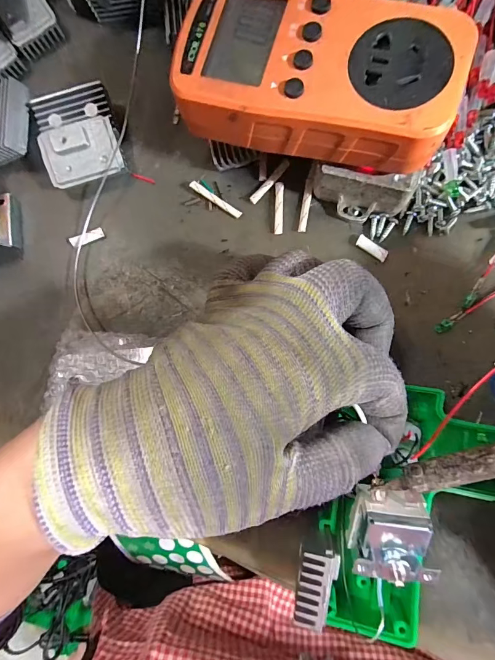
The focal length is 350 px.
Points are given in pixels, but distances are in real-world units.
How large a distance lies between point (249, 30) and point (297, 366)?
0.518ft

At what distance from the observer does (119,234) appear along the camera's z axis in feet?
0.736

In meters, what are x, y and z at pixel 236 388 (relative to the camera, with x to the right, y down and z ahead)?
(-0.003, 0.018, 0.111)

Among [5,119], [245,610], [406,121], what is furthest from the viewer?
[5,119]

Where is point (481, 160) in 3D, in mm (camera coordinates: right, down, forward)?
(135, -98, 204)

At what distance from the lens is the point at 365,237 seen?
0.208 m

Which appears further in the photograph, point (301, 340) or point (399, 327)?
point (399, 327)

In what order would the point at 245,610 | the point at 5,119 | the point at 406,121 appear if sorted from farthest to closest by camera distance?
the point at 5,119 > the point at 245,610 > the point at 406,121

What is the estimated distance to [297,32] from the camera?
15.6 centimetres

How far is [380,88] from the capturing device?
0.149 meters

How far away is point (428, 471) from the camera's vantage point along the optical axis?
145mm

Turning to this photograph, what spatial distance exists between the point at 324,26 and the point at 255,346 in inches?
5.77

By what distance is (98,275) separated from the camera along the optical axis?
0.724 ft

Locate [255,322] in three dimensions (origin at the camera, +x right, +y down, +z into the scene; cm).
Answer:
(0.3, -0.3, 13.0)

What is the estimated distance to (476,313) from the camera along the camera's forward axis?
201mm

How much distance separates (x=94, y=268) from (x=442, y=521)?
9.72 inches

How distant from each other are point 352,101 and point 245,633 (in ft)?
0.891

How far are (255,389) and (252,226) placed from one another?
138mm

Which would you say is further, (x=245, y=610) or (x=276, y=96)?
(x=245, y=610)

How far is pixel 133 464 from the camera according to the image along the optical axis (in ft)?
0.357

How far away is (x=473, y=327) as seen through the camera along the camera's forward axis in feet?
0.661

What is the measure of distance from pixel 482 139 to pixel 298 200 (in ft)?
0.361

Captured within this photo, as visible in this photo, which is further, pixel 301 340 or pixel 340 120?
pixel 340 120
